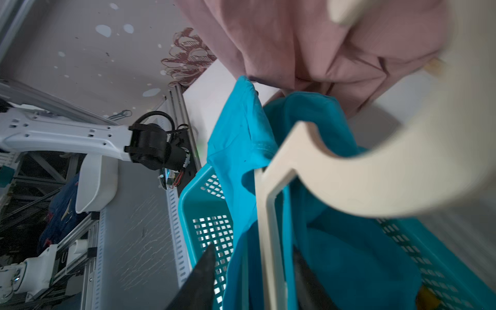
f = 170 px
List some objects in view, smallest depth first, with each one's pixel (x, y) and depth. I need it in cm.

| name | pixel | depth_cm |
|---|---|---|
| pink cloth | [290, 45] | 27.0 |
| turquoise plastic basket | [206, 218] | 32.8 |

